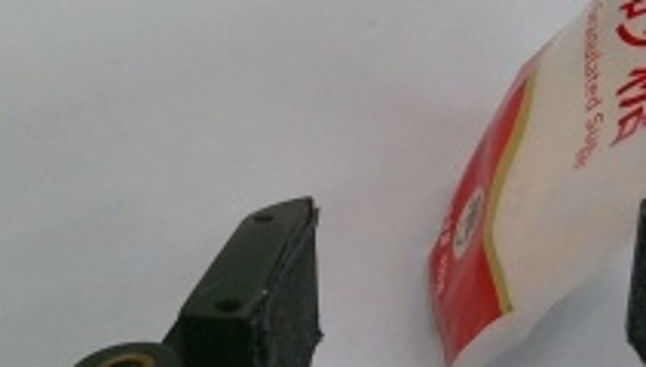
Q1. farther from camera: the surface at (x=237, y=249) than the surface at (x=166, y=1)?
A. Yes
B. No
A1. B. No

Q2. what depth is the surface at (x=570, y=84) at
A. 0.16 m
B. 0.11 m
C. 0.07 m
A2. A. 0.16 m

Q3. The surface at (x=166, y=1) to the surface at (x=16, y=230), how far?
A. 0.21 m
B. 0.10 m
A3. B. 0.10 m

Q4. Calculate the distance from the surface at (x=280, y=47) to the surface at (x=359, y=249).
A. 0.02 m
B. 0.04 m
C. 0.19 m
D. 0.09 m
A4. D. 0.09 m

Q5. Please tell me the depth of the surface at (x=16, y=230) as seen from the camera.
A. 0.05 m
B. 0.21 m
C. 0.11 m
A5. B. 0.21 m

